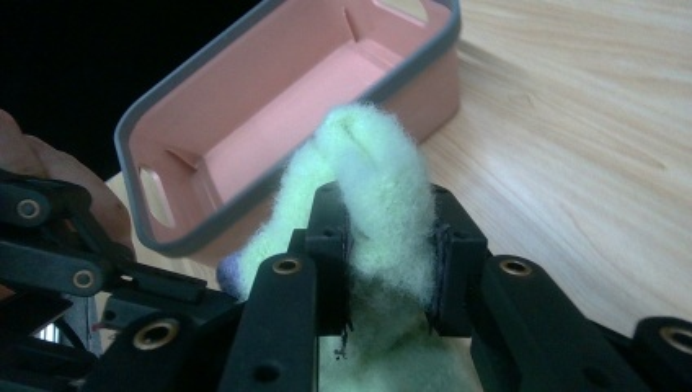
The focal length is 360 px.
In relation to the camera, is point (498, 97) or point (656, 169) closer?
point (656, 169)

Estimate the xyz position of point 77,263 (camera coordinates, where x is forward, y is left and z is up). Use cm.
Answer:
(9.1, 7.0, -1.8)

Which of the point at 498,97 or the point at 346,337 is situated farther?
the point at 498,97

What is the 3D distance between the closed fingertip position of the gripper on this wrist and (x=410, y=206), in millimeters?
28

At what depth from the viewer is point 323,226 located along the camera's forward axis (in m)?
0.079

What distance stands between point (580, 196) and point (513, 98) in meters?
0.098

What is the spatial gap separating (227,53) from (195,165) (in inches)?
4.84

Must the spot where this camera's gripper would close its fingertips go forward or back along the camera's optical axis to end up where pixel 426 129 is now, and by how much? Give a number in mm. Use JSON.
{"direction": "forward", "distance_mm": 172}

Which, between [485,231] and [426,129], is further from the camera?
[426,129]

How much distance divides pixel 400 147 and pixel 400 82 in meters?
0.148

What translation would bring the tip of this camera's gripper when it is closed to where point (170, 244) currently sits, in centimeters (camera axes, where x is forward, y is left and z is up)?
(10.5, 11.7, -2.3)

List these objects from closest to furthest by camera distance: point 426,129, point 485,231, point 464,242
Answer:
1. point 464,242
2. point 485,231
3. point 426,129

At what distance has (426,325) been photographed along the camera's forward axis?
3.47 inches

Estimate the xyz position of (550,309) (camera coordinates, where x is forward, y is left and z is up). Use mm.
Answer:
(59, -34, -19)

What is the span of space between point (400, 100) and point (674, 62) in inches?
7.75

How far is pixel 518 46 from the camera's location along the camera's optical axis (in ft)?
1.011

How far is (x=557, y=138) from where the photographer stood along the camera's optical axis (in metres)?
0.253

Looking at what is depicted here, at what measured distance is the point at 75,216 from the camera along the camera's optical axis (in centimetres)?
9.6

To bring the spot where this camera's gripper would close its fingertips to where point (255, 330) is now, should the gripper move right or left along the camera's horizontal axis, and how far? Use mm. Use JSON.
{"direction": "left", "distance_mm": 22}

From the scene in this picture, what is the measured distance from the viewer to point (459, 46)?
0.334 m

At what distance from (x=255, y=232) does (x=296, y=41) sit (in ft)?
0.730

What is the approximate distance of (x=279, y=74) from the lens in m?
0.380

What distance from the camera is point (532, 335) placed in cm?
5.3

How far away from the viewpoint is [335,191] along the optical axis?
93mm

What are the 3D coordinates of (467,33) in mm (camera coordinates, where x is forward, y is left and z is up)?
(340, -118, 156)

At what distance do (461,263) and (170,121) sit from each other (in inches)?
13.68

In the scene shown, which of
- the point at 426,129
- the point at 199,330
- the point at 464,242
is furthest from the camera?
the point at 426,129
